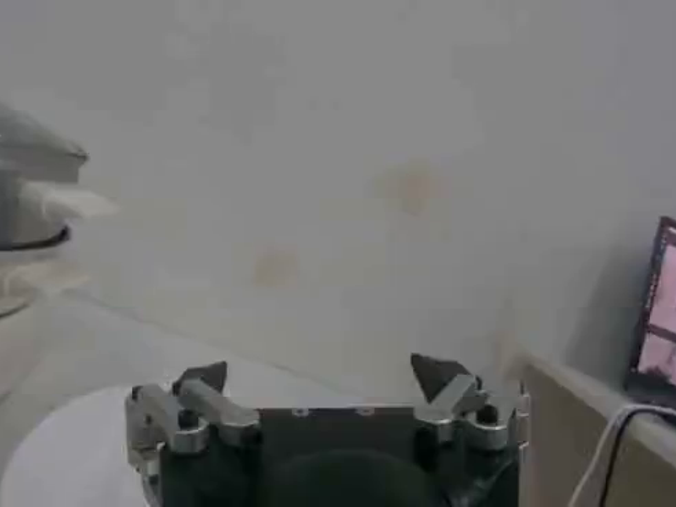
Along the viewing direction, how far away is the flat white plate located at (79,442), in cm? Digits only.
32.8
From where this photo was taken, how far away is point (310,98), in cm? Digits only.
63.4
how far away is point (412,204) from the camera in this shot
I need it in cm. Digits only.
67.0
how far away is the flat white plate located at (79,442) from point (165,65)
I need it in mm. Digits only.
493
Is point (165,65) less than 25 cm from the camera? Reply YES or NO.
NO.
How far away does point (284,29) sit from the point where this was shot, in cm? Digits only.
61.7
